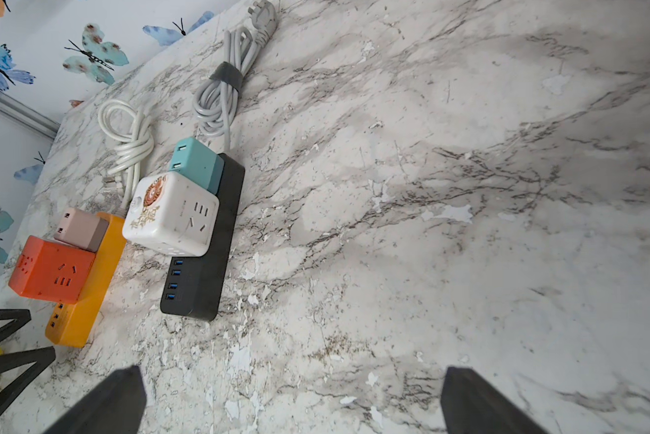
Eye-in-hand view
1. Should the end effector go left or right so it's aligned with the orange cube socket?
In this image, the orange cube socket sits on the gripper's left.
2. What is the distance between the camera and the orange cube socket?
The estimated depth of the orange cube socket from the camera is 38.5 centimetres.
